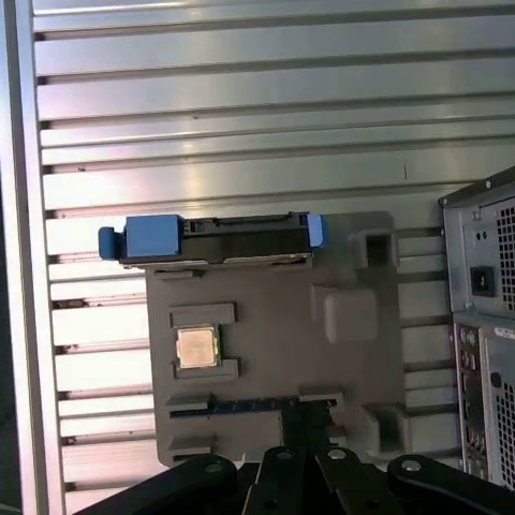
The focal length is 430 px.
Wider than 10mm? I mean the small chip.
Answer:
yes
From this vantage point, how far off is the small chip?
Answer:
352mm
